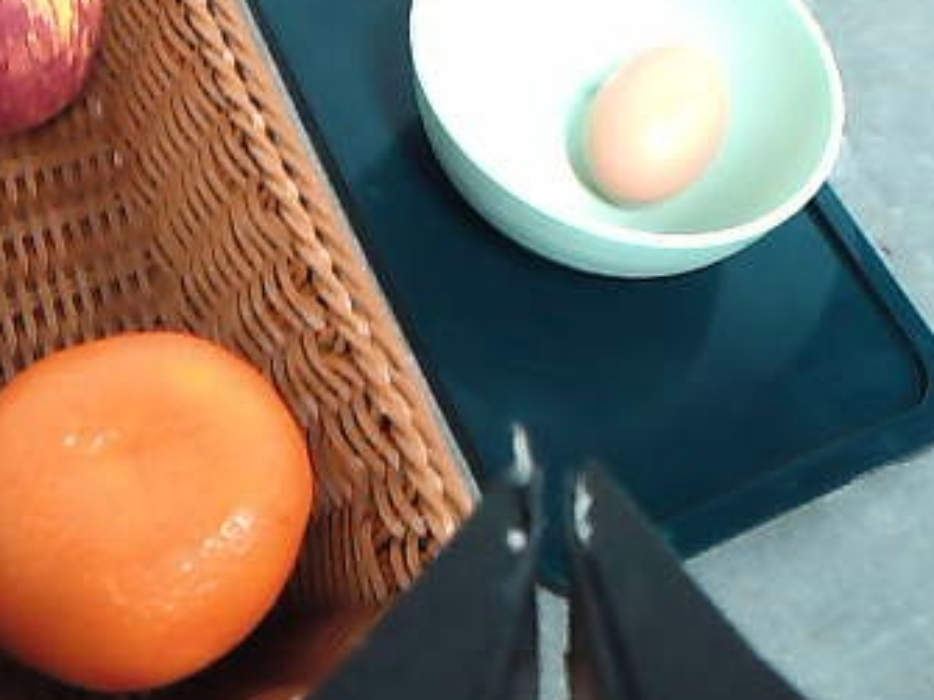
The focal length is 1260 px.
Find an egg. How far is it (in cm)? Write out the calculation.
Position in the image: (656, 118)
Edge pixels: (598, 95), (715, 154)
Size in the image = sqrt((715 - 598)^2 + (154 - 95)^2) = 131 px
Actual size ≈ 4.4 cm
Depth = focal length * actual size / size in the image = 1260 * 4.4 / 131 = 42.3 cm
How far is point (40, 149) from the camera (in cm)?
37.0
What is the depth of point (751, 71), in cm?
43.1
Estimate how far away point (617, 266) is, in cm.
37.0
